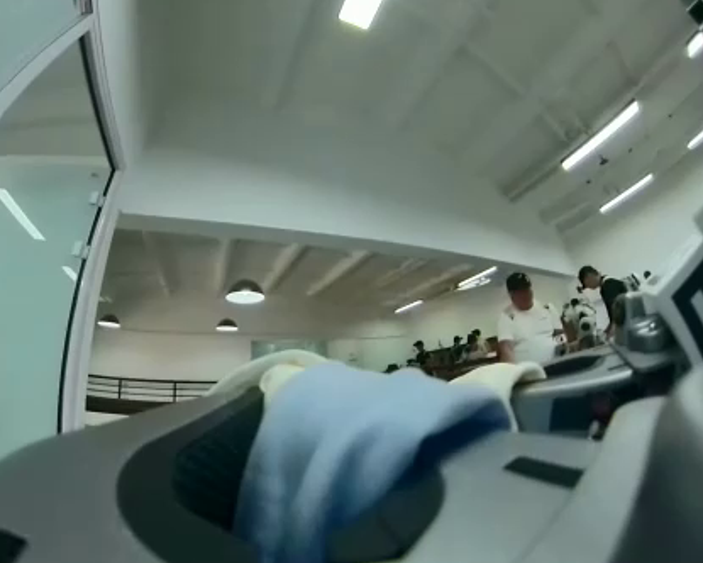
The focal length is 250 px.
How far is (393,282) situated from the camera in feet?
25.930

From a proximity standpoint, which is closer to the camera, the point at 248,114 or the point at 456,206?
the point at 248,114

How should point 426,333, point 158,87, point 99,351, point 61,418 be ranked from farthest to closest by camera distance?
point 426,333, point 99,351, point 158,87, point 61,418

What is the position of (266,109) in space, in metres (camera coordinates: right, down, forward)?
(-0.774, -1.760, 2.184)

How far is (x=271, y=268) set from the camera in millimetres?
6251

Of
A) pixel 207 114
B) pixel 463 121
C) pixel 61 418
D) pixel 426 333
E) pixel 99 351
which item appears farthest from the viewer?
pixel 426 333

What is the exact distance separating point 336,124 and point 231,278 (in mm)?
5096

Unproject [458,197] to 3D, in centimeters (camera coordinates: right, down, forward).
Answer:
(145.6, -108.1, 338.1)

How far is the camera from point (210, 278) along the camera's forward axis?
227.63 inches

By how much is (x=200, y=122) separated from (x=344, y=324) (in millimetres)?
7537

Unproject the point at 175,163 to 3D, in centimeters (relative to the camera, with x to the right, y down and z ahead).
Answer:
(-126.6, -88.7, 148.3)

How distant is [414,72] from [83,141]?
9.937 feet

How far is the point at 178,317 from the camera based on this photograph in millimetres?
5837

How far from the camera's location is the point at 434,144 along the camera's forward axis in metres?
3.398

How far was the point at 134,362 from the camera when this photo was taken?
4.875 m

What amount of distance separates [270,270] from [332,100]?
4610mm

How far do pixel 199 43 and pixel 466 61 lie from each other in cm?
272.6

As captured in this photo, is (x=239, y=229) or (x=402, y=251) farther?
(x=402, y=251)

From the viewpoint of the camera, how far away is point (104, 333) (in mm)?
4518

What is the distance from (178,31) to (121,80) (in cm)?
116.2

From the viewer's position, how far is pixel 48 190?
0.735m

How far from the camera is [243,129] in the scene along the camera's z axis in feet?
6.340
